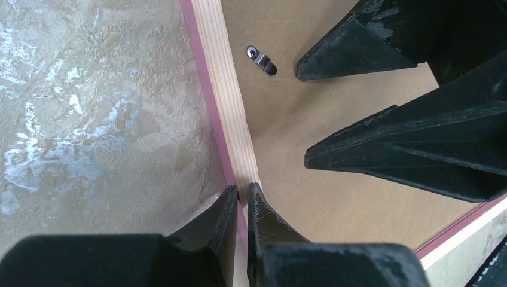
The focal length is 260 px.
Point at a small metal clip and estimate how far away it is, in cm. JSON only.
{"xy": [259, 58], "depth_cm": 15.7}
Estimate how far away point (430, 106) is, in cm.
8.4
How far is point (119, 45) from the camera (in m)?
0.131
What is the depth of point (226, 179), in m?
0.162
